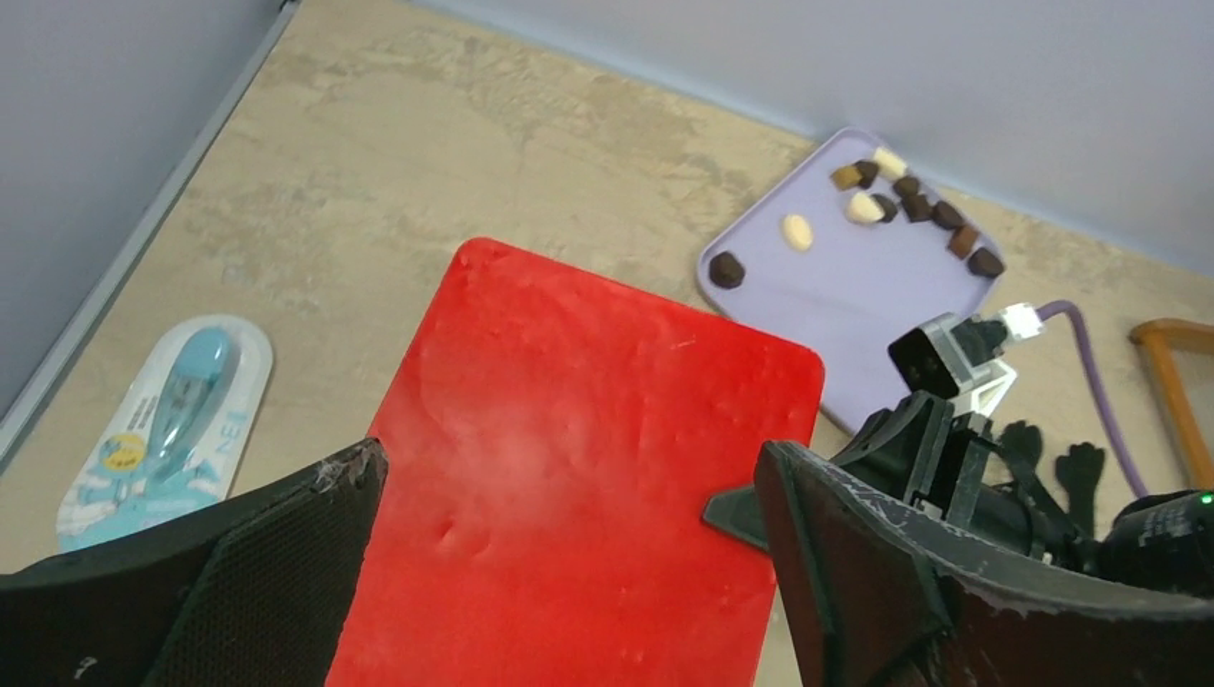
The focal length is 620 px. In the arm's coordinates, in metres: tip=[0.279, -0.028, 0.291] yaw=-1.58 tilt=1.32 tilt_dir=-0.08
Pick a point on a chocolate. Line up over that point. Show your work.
Chocolate: pixel (726, 272)
Spot straight below the gripper: (519, 545)
Gap right in the picture ≈ 0.171 m
Gap up in the picture ≈ 0.251 m
Picture right, in the arm's axes = (cos(yaw), sin(yaw)) = (cos(-1.58), sin(-1.58)) = (-0.009, -1.000)
Picture up, in the arm's axes = (-sin(yaw), cos(yaw)) = (1.000, -0.009)
Move = gap right * picture right + gap up * picture up = 0.171 * (-0.009, -1.000) + 0.251 * (1.000, -0.009) = (0.249, -0.173) m
Goal = tip + move = (0.279, -0.028) + (0.249, -0.173) = (0.528, -0.201) m
Length of the move = sqrt(0.249^2 + (-0.173)^2) = 0.303 m
Lined up before the move (within 0.02 m)? 0.303 >= 0.02, so no
